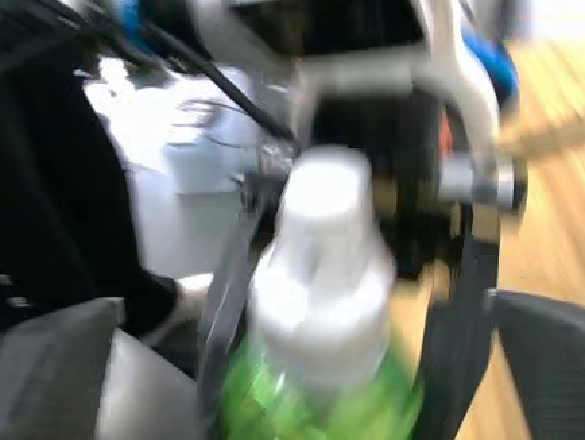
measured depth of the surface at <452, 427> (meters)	0.119
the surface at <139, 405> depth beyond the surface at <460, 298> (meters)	0.224
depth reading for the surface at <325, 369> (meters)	0.103
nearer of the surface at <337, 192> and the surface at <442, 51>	surface at <337, 192>
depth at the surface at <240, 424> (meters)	0.114
